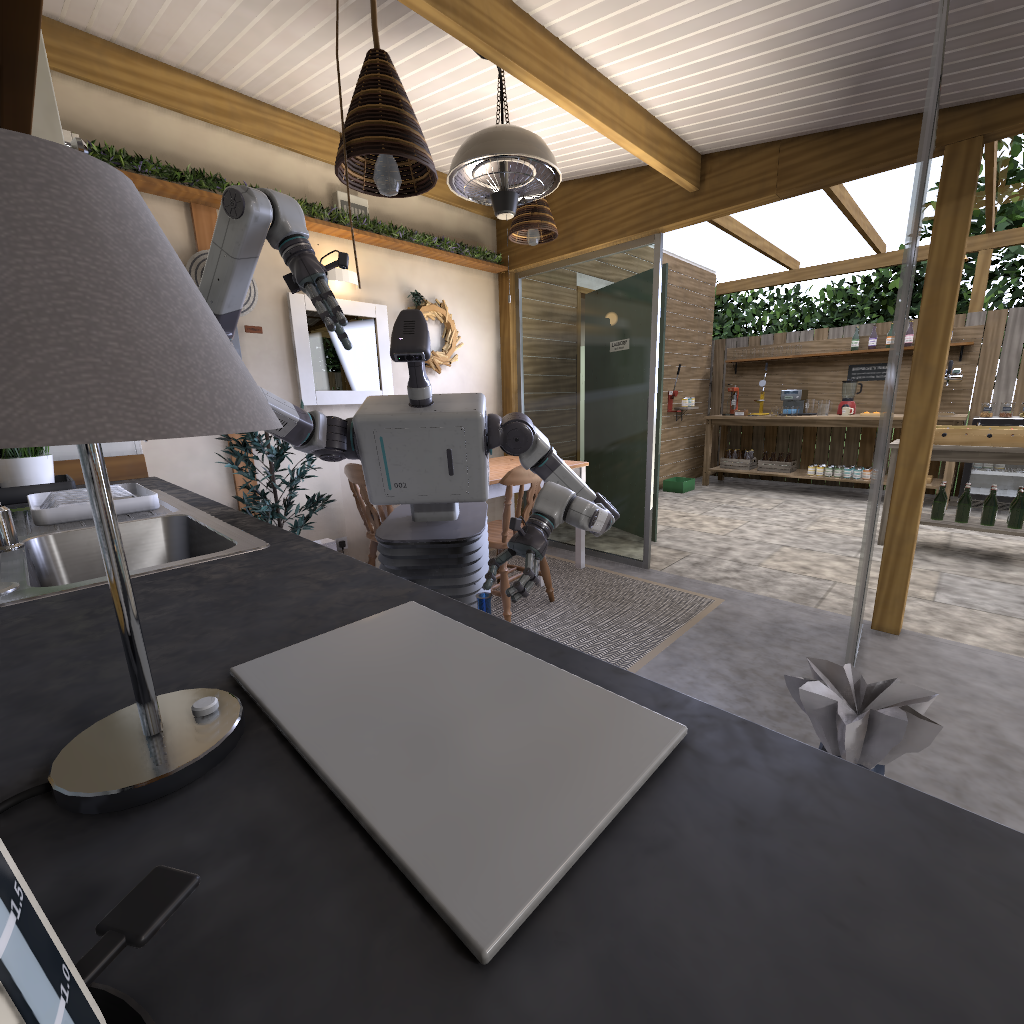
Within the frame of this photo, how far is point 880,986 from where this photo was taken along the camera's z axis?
0.205 meters

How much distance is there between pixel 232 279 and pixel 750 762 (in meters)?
1.057

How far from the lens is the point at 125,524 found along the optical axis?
1105mm

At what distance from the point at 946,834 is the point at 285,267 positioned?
10.022 feet

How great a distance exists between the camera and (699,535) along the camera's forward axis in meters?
3.978

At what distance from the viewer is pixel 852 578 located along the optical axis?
297.2 cm

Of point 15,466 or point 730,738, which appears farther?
point 15,466

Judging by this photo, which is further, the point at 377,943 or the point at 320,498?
the point at 320,498

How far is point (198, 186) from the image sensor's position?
212.6 centimetres

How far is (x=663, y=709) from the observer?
391mm

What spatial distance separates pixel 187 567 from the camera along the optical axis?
0.777m

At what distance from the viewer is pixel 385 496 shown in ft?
4.488

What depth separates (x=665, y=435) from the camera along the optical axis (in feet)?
19.089

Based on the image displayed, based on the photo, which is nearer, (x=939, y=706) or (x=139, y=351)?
(x=139, y=351)

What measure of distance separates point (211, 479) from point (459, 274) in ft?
6.867

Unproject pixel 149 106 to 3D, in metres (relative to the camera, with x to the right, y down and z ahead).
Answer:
(-1.556, -1.741, 2.053)

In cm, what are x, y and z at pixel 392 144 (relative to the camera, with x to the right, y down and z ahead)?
(-29.5, -90.7, 118.0)

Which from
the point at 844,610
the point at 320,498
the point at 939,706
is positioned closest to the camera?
the point at 939,706

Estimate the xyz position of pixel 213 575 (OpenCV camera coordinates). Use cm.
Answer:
(-46.0, 9.8, 73.6)

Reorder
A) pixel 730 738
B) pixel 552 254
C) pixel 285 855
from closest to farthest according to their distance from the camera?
pixel 285 855, pixel 730 738, pixel 552 254

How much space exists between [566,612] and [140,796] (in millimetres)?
2392

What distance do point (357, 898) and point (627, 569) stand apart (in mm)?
3118

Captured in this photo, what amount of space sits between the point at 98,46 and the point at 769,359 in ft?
20.124
